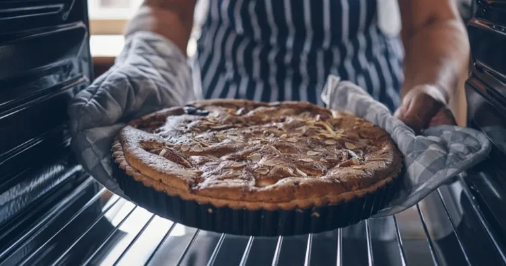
Q: Actual length of the tart at (256, 166), please.
[a] 13 cm [b] 27 cm [c] 59 cm
A: b
Q: What's the depth to the oven mitt at (414, 149)?
[a] 85 cm [b] 198 cm [c] 129 cm [d] 56 cm
A: a
